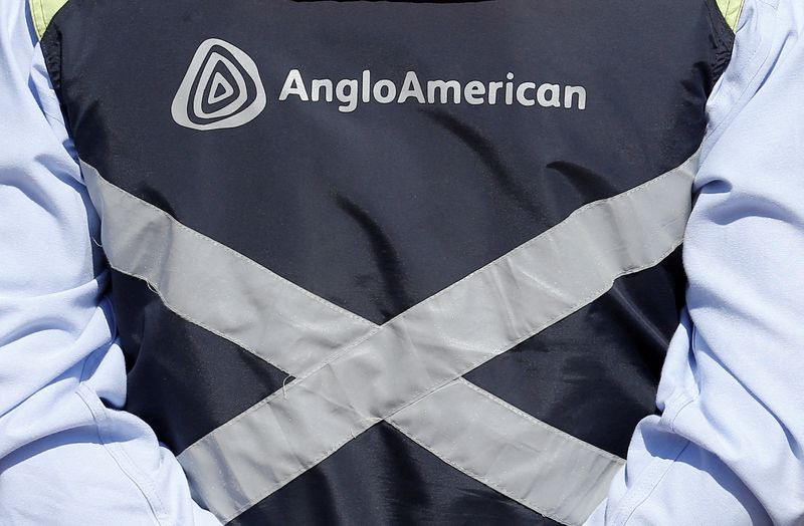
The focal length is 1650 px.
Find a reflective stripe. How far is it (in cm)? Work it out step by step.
Location: (309, 308)
Opposite edges: (87, 184), (598, 501)
Size in pixels = √((598 − 87)² + (501 − 184)²) = 601 px
True size ≈ 37.1 cm
Distance from the camera = focal length × true size / size in pixels = 1650 × 37.1 / 601 = 101.9 cm
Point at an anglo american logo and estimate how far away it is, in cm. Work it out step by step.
Location: (243, 89)
Opposite edges: (180, 89), (584, 92)
Size in pixels = √((584 − 180)² + (92 − 89)²) = 404 px
True size ≈ 24.5 cm
Distance from the camera = focal length × true size / size in pixels = 1650 × 24.5 / 404 = 100.1 cm
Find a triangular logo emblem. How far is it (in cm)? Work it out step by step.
Location: (218, 88)
Opposite edges: (185, 126), (248, 56)
Size in pixels = √((248 − 185)² + (126 − 56)²) = 94 px
True size ≈ 5.8 cm
Distance from the camera = focal length × true size / size in pixels = 1650 × 5.8 / 94 = 101.8 cm
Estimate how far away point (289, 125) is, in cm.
99.8
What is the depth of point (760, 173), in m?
0.962
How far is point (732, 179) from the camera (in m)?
0.968
